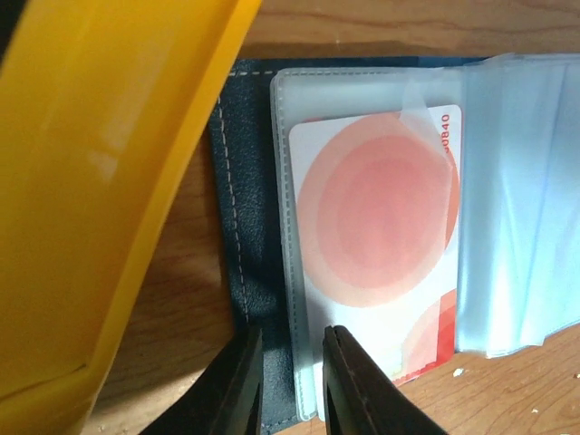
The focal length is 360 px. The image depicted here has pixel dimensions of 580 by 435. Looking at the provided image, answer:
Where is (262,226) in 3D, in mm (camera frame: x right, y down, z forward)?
(-6, 2, 89)

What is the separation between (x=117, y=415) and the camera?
89 millimetres

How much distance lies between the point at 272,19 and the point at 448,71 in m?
0.051

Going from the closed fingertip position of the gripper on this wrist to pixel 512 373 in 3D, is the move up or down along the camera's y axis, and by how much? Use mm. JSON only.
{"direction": "down", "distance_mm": 34}

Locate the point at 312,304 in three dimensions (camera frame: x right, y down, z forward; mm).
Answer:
(7, 23, 94)

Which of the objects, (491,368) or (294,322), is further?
(491,368)

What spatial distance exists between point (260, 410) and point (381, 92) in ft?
0.290

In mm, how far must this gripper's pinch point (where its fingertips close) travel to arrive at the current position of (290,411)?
23

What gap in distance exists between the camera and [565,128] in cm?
11.4

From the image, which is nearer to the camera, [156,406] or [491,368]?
[156,406]

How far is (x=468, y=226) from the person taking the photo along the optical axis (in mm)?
110

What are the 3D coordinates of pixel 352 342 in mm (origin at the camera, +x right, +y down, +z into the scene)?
(15, 28, 80)

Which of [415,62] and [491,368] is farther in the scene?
[491,368]

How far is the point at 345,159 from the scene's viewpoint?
0.289ft

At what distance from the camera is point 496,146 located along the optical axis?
10.5 cm

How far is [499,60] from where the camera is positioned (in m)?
0.107

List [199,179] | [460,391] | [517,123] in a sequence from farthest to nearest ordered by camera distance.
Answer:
[460,391] → [517,123] → [199,179]

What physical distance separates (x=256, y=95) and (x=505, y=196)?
0.270 feet

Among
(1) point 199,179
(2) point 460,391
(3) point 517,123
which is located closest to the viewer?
(1) point 199,179

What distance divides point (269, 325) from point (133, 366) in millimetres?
35

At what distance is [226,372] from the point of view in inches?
2.66

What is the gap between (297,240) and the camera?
0.089 metres

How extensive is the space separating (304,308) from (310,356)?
0.049 ft

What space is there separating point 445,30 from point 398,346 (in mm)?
96

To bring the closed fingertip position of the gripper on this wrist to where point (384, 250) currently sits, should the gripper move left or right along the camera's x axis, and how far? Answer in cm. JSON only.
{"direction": "right", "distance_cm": 2.6}

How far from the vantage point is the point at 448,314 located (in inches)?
4.49

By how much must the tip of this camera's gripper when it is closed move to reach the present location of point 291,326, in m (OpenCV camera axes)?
(0.000, -0.006, 0.000)
